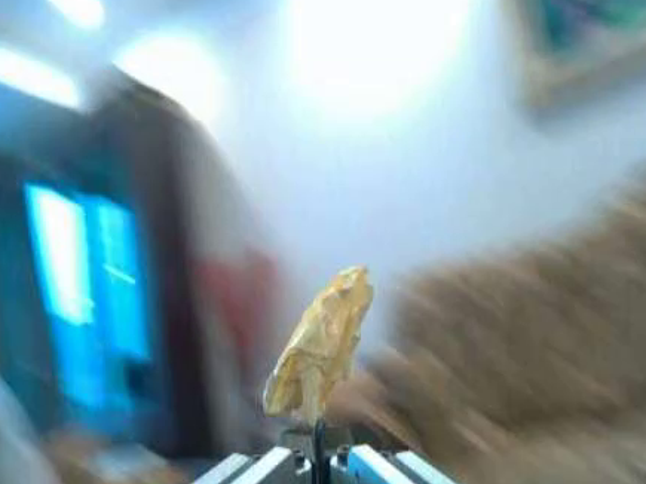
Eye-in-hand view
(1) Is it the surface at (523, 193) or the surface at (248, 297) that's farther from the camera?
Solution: The surface at (248, 297).
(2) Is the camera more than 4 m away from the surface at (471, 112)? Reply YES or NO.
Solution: NO.
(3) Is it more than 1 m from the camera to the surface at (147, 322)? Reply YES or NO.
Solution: YES.
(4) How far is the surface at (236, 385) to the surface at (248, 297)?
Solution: 0.34 m.
